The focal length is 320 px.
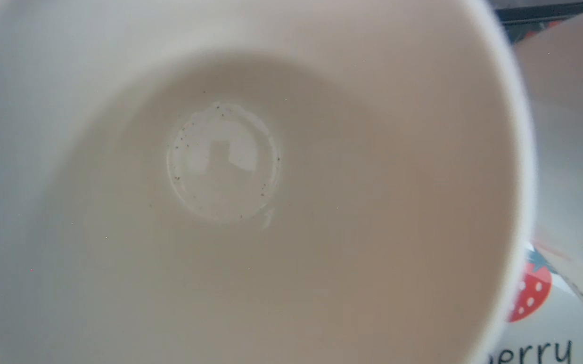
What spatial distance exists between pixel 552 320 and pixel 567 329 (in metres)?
0.01

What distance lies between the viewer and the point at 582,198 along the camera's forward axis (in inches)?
3.96

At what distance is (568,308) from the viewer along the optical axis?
20.4 cm

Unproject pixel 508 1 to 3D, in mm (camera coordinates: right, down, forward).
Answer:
(102, -83, 174)

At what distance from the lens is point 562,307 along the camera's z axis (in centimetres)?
20.3

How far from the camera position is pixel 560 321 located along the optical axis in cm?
20.4

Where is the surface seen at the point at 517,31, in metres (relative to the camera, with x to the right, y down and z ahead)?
(0.098, -0.064, 0.162)

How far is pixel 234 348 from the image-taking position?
0.264 feet

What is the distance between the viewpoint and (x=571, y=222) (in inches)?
4.22

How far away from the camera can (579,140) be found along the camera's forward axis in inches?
3.86

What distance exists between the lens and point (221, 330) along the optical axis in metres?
0.08

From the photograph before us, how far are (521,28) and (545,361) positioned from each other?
0.526 ft

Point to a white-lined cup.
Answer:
(226,156)
